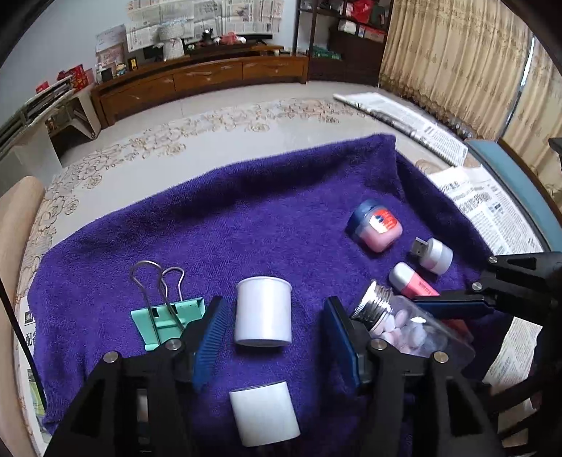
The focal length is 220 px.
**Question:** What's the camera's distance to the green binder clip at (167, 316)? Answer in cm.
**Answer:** 9.9 centimeters

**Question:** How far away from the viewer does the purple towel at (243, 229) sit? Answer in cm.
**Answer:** 15.9 centimeters

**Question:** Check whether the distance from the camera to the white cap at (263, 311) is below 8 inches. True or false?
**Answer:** True

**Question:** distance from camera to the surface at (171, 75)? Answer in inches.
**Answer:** 49.2 inches

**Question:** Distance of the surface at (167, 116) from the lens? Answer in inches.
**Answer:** 49.2 inches

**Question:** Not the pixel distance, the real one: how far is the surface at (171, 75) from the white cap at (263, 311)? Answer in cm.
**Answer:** 186.6 centimeters

